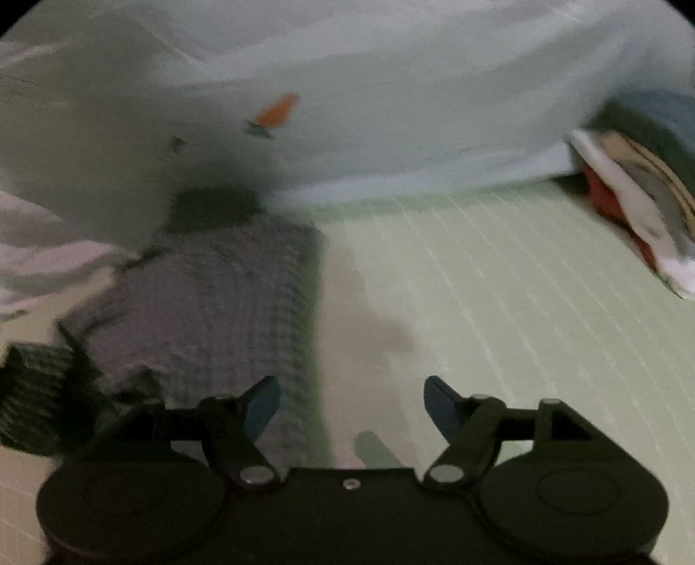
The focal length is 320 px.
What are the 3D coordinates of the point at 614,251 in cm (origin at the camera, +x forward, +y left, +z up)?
(29.7, -31.6, 6.3)

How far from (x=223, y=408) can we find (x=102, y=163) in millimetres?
364

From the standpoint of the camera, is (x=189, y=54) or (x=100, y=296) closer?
(x=189, y=54)

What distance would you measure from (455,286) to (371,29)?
252mm

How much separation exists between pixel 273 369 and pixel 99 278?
368mm

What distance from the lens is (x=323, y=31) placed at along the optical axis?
0.208m

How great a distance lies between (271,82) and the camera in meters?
0.242

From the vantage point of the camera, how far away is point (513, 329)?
0.794 ft

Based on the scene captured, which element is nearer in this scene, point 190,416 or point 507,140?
point 190,416

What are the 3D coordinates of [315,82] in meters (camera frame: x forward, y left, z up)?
(0.253, 0.037, 0.206)

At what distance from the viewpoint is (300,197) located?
0.397m

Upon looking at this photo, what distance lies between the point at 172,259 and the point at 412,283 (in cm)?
27.5

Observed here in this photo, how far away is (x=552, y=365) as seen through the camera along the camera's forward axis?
0.212 m

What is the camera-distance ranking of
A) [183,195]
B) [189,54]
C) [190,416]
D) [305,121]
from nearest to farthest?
1. [190,416]
2. [189,54]
3. [305,121]
4. [183,195]

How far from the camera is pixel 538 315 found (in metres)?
0.248

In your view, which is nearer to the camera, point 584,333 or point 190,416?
point 190,416

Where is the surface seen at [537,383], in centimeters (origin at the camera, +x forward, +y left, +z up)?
(20.4, -13.2, -5.9)

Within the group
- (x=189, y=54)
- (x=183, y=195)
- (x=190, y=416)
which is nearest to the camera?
(x=190, y=416)

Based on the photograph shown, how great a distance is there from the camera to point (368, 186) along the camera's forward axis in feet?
1.307

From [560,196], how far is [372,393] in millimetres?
406

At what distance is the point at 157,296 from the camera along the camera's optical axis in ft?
0.968

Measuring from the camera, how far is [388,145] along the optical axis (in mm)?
345

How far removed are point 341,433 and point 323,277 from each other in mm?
159
